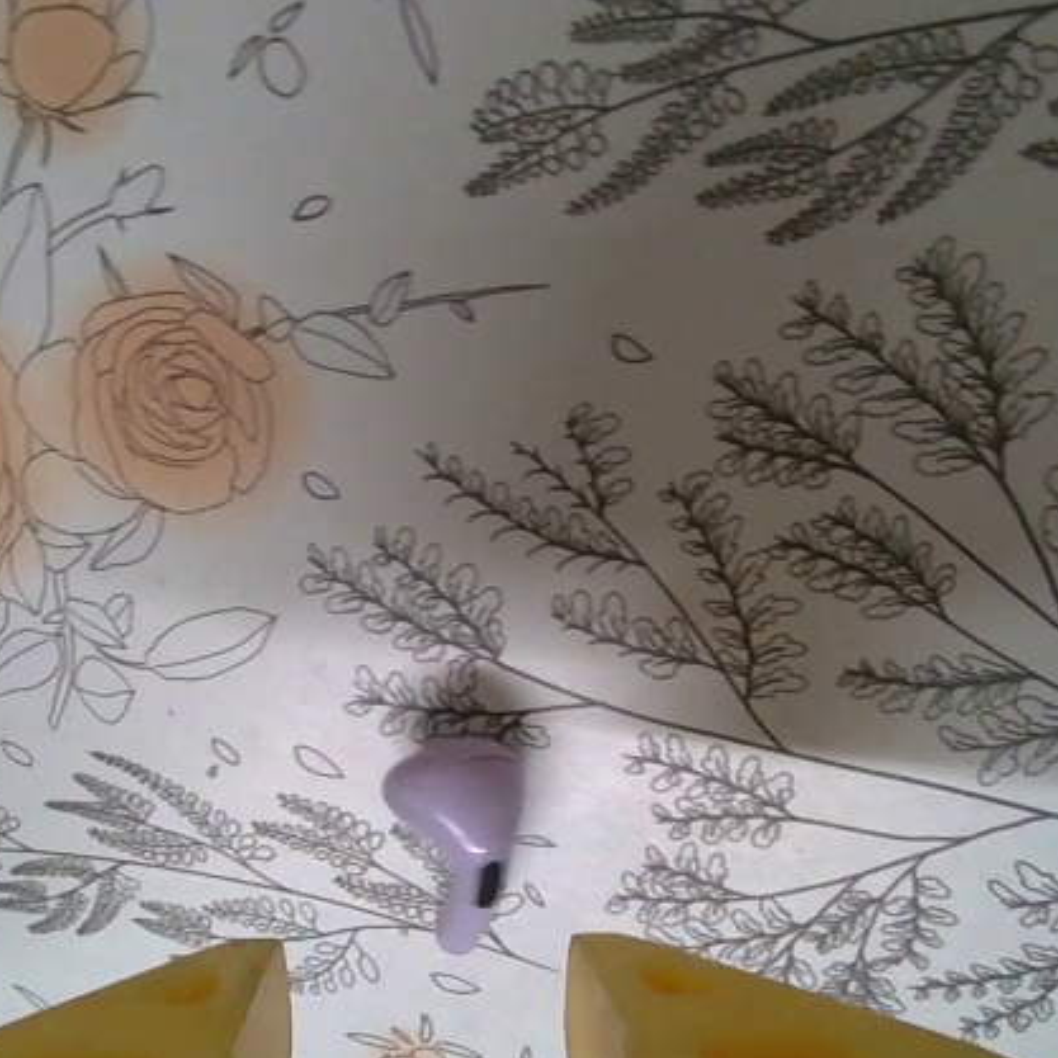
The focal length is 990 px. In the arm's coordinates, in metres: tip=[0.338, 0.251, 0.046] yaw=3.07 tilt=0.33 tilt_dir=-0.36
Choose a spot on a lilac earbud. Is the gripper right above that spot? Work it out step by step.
Lilac earbud: pixel (455, 792)
Where the gripper would land: (489, 843)
Offset right in the image ≈ -0.004 m
Offset up in the image ≈ 0.006 m
Image right, in the arm's axes = (cos(yaw), sin(yaw)) = (cos(3.07), sin(3.07)) = (-0.997, 0.072)
Image up, in the arm's axes = (-sin(yaw), cos(yaw)) = (-0.072, -0.997)
Move = offset right × image right + offset up × image up = -0.004 × (-0.997, 0.072) + 0.006 × (-0.072, -0.997) = (0.004, -0.006) m
Target = tip + move = (0.338, 0.251) + (0.004, -0.006) = (0.342, 0.245) m
Length of the move = √(0.004² + (-0.006)²) = 0.007 m
Lined up (within 0.02 m)? 0.007 < 0.02, so yes
